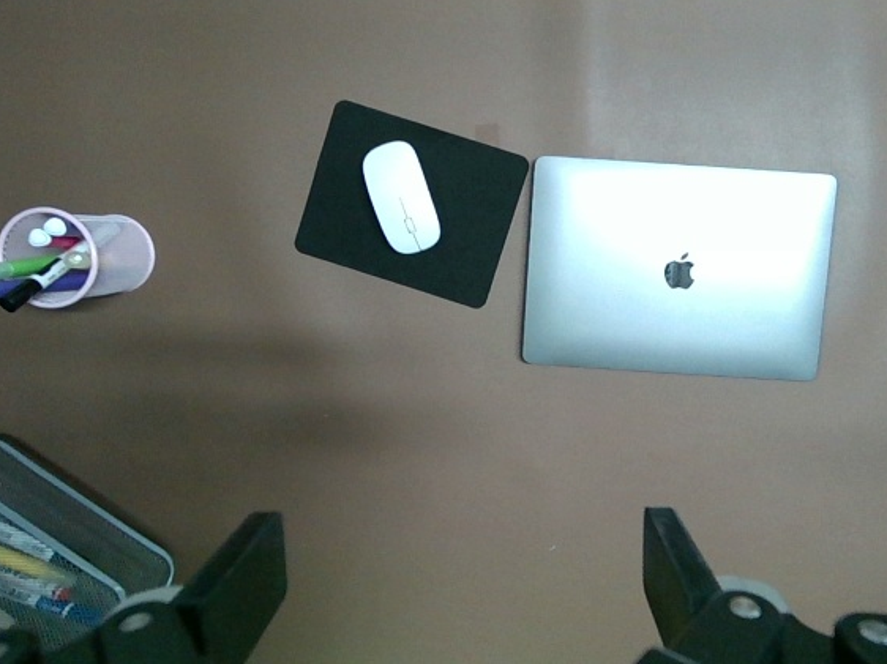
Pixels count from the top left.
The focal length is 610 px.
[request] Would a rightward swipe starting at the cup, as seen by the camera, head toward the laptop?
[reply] yes
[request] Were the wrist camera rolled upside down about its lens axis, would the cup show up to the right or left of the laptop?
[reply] right
